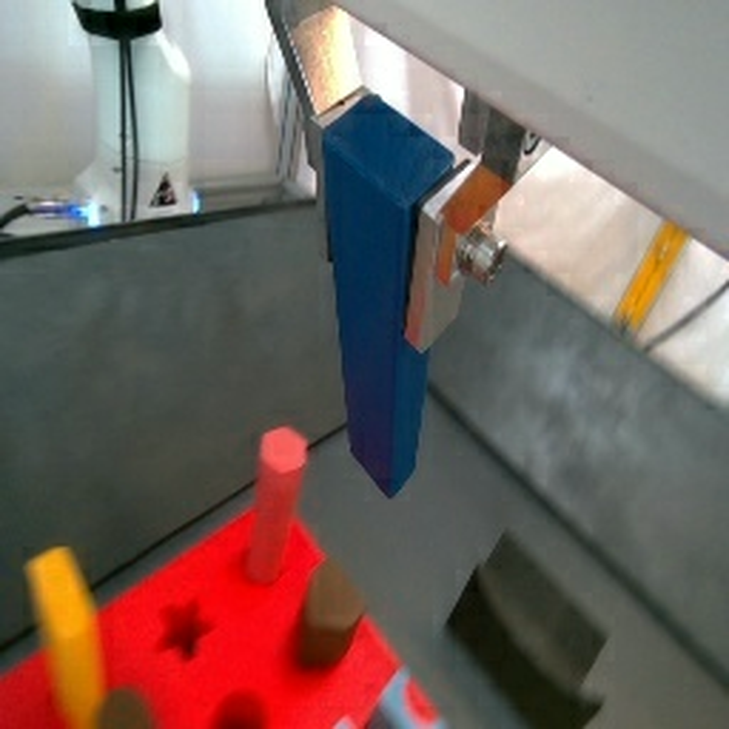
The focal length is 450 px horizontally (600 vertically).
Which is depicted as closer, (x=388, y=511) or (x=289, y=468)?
(x=289, y=468)

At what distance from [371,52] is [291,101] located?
0.22m

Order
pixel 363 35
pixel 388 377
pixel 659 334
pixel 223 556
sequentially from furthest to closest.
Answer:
pixel 363 35, pixel 659 334, pixel 223 556, pixel 388 377

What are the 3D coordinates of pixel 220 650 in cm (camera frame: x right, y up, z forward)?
(-9.6, -15.1, 31.5)

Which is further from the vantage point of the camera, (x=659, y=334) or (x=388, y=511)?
(x=659, y=334)

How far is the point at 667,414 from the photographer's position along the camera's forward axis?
56.5 centimetres

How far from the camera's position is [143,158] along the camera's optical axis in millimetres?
545

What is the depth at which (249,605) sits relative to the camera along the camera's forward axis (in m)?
0.34

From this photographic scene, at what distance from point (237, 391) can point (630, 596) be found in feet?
1.61

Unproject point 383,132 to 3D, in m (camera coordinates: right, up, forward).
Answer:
(0.007, 0.048, 0.120)

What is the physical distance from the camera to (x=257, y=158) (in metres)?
1.09

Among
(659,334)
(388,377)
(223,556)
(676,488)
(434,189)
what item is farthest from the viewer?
(659,334)

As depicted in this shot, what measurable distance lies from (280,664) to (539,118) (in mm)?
325

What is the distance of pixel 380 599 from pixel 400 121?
0.38 metres

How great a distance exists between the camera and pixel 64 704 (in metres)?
0.24

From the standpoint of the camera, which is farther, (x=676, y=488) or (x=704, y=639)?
(x=676, y=488)

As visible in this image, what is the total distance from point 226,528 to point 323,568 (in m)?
0.10

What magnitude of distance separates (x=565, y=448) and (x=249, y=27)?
891 millimetres

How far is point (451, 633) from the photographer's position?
430 millimetres

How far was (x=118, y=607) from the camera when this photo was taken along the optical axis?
1.028 ft

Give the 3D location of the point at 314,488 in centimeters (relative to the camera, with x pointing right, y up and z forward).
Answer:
(-4.6, -10.1, 49.7)

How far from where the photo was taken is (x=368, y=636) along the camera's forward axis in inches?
13.83

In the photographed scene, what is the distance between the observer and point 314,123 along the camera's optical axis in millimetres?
123
